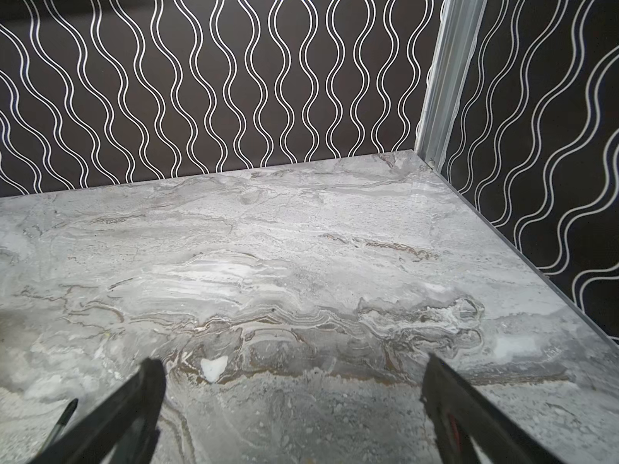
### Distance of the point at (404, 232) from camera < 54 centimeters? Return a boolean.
True

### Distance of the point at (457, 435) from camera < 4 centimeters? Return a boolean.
False

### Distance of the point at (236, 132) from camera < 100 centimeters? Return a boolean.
True

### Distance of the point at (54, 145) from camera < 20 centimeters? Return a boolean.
False

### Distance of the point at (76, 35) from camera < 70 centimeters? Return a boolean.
True

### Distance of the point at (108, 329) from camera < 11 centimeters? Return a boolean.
False

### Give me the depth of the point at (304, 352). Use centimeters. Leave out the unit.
20.8

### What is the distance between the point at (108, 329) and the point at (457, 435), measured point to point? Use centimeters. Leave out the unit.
26.9

